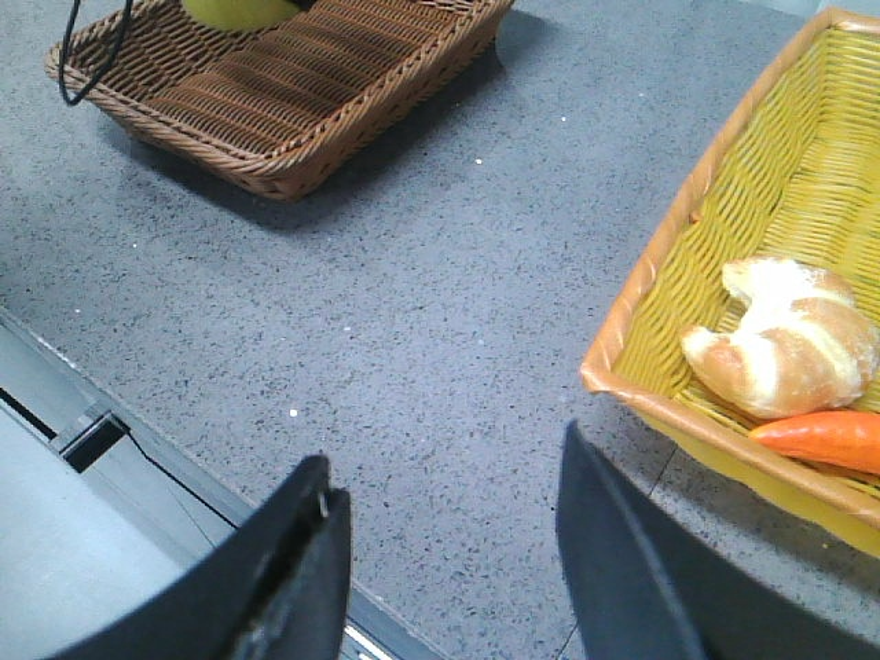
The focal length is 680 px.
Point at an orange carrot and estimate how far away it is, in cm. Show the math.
Position in the image: (825, 437)
Endpoints: (813, 460), (823, 411)
Apparent span = sqrt((823 - 813)**2 + (460 - 411)**2) = 50 px
Physical span ~ 2.3 cm
Distance from the camera = focal length * physical span / apparent span = 680 * 2.3 / 50 = 31.3 cm
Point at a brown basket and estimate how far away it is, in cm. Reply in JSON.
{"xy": [304, 96], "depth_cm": 54.4}
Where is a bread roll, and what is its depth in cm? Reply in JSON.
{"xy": [784, 337], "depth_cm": 31.9}
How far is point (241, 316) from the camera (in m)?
0.41
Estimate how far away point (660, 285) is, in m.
0.34
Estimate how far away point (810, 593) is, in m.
0.30
